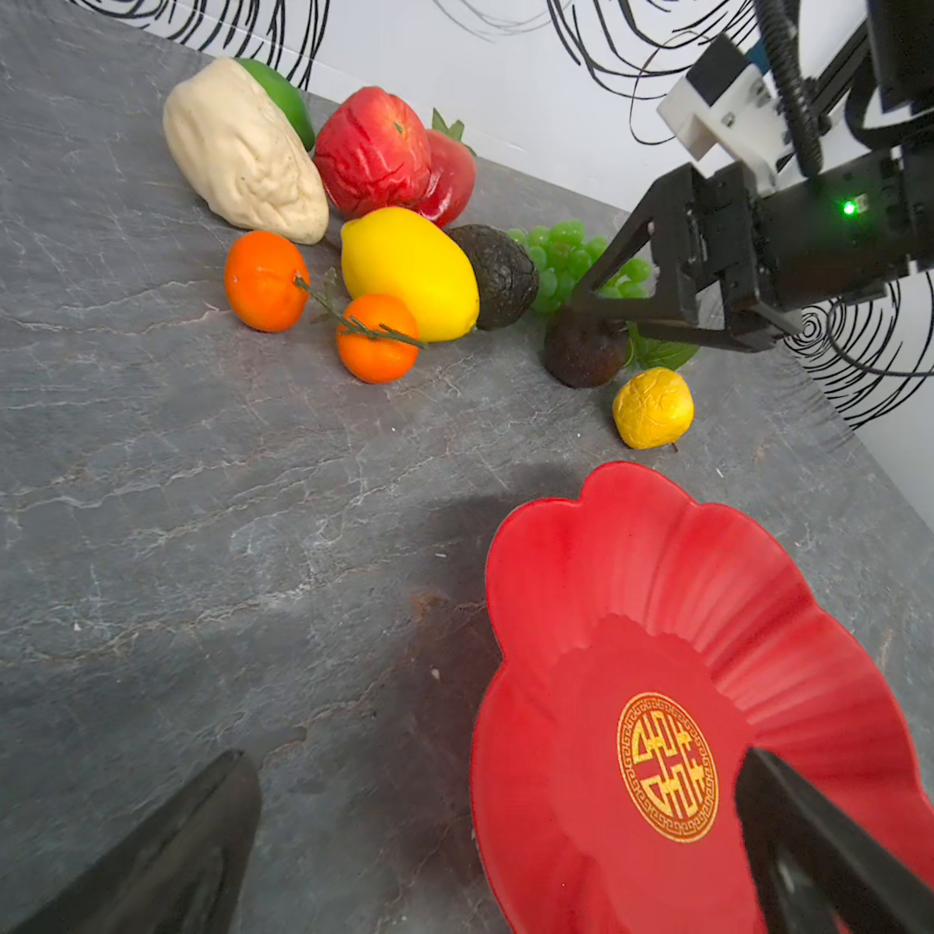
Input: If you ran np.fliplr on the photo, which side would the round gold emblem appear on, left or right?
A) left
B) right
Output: A
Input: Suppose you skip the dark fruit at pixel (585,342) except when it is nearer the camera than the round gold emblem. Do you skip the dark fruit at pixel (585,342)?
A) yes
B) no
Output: A
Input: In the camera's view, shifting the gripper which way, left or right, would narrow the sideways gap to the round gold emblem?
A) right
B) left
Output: A
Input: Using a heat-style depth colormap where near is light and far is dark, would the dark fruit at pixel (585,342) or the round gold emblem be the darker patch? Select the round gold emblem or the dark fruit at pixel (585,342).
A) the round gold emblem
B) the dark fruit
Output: B
